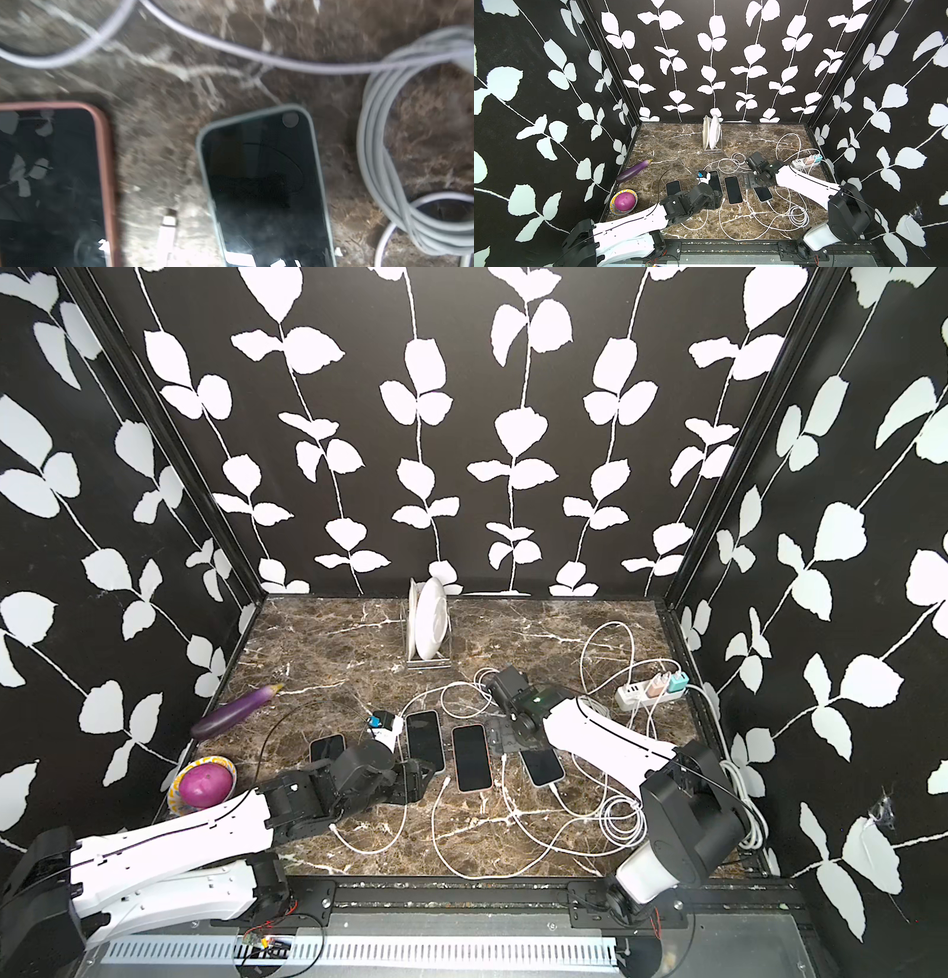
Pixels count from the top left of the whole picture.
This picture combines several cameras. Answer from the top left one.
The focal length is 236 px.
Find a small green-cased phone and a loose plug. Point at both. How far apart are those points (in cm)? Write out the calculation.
Small green-cased phone: pixel (269, 222), depth ≈ 15.2 cm
Loose plug: pixel (168, 227), depth ≈ 15.6 cm
Offset in the image plane ≈ 6.7 cm
Depth offset = 15.6 − 15.2 = 0.4 cm
Total distance = √(offset in the image plane² + depth offset²) = √(6.7² + 0.4²) = 6.7 cm
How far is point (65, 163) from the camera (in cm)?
14.3
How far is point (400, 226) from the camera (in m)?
0.150
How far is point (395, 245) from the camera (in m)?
0.170
